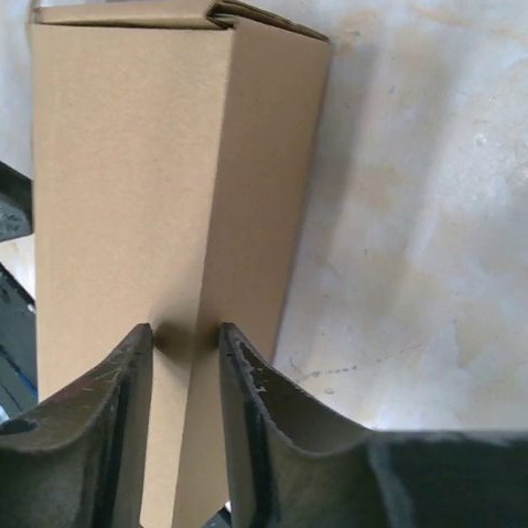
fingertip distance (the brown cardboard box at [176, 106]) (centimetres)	6.7
